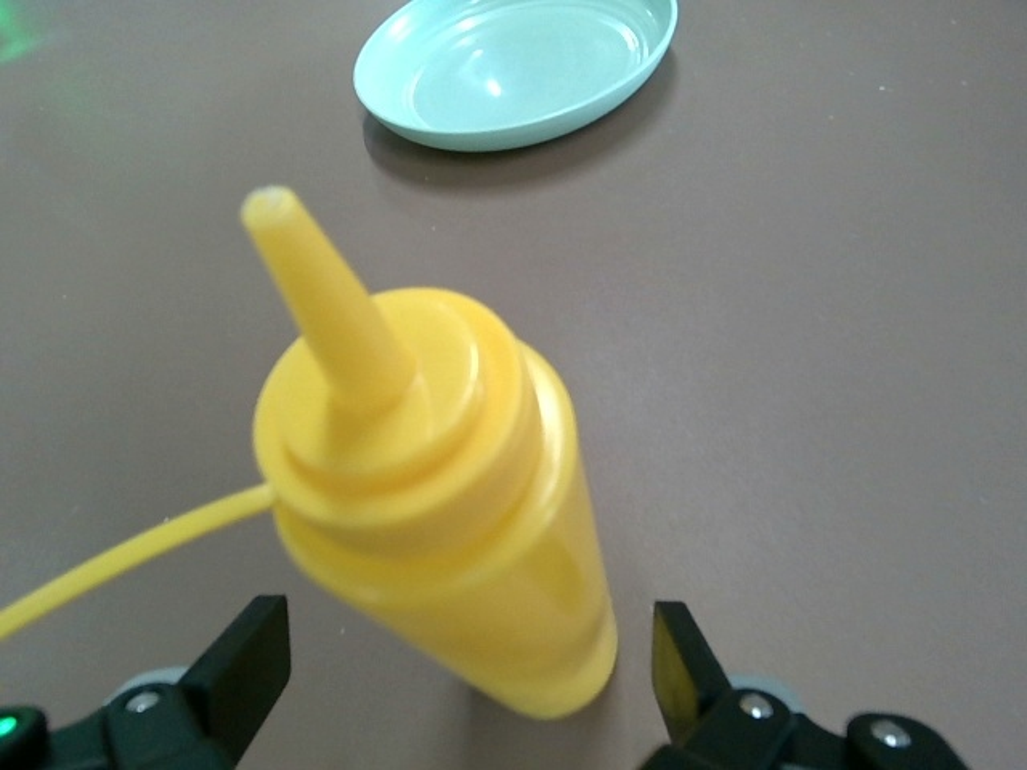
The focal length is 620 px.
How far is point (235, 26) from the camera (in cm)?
53.2
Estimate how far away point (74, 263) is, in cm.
38.2
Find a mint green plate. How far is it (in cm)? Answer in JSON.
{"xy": [475, 76], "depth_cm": 39.6}
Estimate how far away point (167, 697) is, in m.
0.107
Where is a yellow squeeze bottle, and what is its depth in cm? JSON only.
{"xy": [414, 437], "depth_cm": 7.6}
